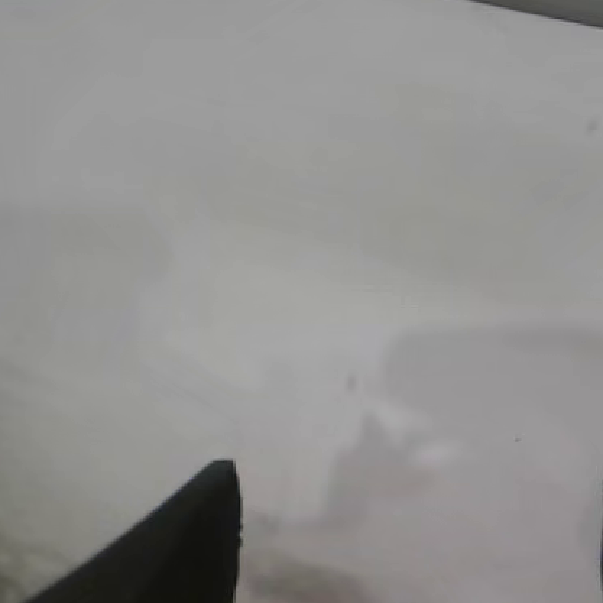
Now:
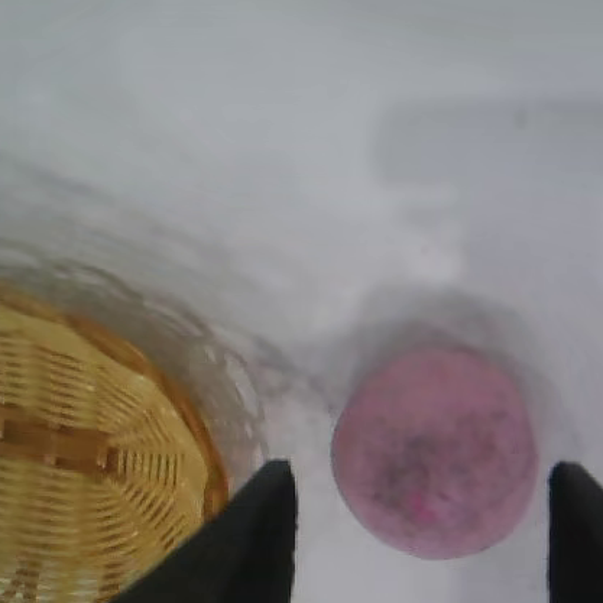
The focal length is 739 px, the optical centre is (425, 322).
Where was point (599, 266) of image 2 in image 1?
[438, 525]
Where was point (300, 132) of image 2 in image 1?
[142, 411]
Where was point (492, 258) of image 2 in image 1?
[331, 523]
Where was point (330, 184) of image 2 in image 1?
[170, 460]
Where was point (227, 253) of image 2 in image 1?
[66, 539]
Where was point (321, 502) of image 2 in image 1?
out of view
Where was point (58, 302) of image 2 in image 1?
out of view
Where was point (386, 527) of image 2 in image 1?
out of view
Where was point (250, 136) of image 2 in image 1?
[95, 419]
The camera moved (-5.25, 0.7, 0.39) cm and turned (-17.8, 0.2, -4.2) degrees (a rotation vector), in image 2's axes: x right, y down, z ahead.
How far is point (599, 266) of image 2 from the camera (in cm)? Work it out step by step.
Match in image 1: (438, 525)
Lens distortion: small
Corrected for the turn = (438, 525) rotated by (17.8, -0.2, 4.2) degrees = (429, 291)
Parallax in x = 429 - 599 = -170 px
Pixels from centre = 429 - 425 = 4 px
Depth = (focal length · move right - pixels from centre · move ahead) / parallax = (739 · (-5.25) - 4 · 0.39) / (-170) = (-3879.75 - 1.56) / (-170) = -3881.31 / (-170) = 22.8 cm
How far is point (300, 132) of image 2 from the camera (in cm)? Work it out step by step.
Match in image 1: (142, 411)
Lens distortion: small
Corrected for the turn = (142, 411) rotated by (17.8, -0.2, 4.2) degrees = (137, 158)
Parallax in x = 137 - 300 = -163 px
Pixels from centre = 137 - 425 = -288 px
Depth = (focal length · move right - pixels from centre · move ahead) / parallax = (739 · (-5.25) - (-288) · 0.39) / (-163) = (-3879.75 - (-112.32)) / (-163) = -3767.43 / (-163) = 23.1 cm
